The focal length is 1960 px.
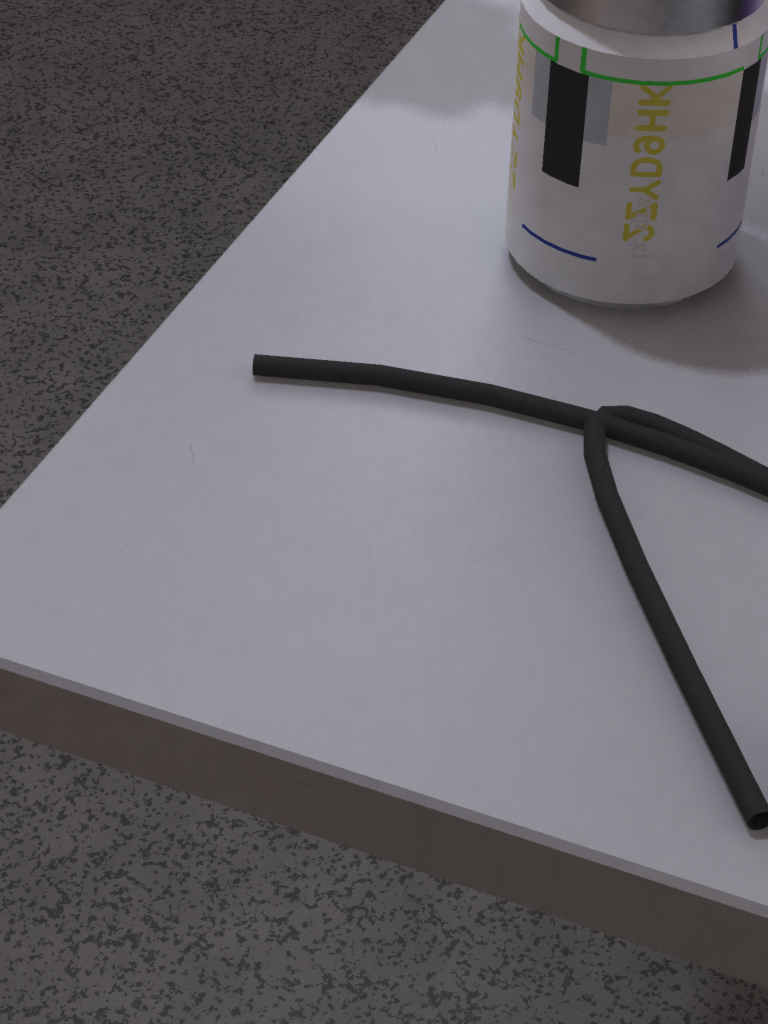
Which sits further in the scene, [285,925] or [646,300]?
[285,925]

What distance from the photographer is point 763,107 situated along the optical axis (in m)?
0.77

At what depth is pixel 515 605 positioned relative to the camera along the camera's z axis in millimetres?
551

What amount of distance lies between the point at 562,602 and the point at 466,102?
0.29 m

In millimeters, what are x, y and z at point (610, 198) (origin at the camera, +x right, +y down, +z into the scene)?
(73, -101, 630)

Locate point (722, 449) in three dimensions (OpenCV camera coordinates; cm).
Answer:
(10.3, -1.9, 59.5)

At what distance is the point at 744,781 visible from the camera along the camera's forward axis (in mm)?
494

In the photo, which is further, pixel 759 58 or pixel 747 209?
pixel 747 209

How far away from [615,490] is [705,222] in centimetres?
11.4

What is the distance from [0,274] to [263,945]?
0.89 meters

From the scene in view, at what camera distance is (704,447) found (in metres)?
0.60

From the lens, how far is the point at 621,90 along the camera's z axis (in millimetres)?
605

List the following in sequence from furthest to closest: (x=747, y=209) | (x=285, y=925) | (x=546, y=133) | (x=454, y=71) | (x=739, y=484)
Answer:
(x=285, y=925), (x=454, y=71), (x=747, y=209), (x=546, y=133), (x=739, y=484)

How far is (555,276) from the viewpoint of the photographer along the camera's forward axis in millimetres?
659

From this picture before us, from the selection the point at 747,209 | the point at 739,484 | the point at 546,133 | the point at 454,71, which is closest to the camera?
the point at 739,484

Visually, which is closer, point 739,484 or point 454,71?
point 739,484

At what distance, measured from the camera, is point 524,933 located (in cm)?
138.3

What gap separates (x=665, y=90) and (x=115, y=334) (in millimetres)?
1368

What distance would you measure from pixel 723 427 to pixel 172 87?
1.79m

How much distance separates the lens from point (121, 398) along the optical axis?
62.1 centimetres

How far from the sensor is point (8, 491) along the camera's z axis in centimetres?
174.0

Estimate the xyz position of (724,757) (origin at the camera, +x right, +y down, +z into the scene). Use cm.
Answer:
(8.7, 6.3, 50.1)

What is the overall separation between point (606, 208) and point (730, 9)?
74 mm
